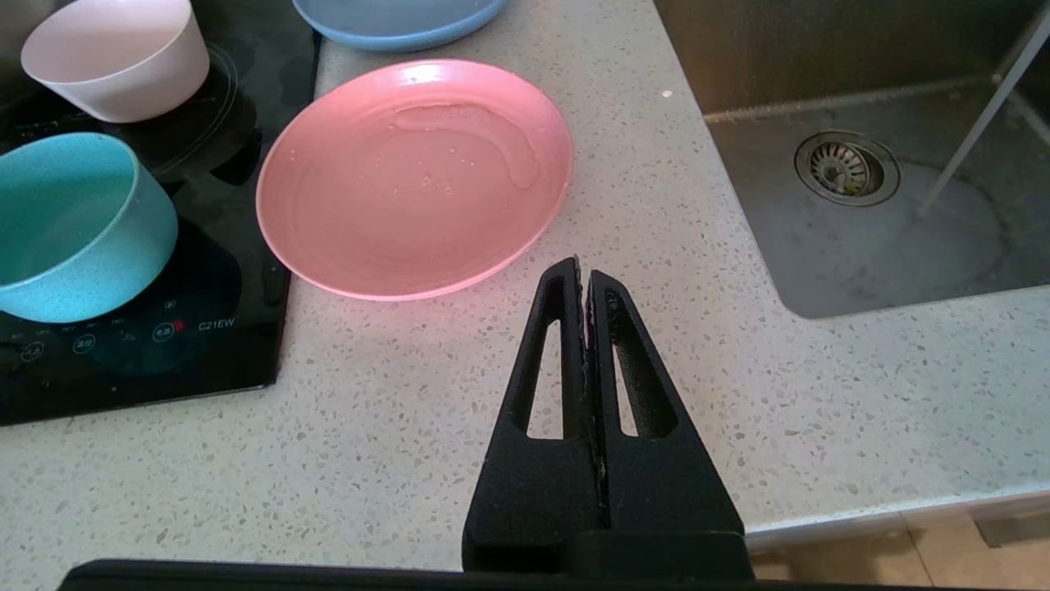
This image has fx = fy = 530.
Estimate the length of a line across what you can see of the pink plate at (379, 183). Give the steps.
Actual size ≈ 19.9 cm
Endpoints: (256, 196), (573, 164)
Size in the image = sqrt((573 - 256)^2 + (196 - 164)^2) = 319 px
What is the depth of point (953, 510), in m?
0.244
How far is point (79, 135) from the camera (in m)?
0.336
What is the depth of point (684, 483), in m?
0.077
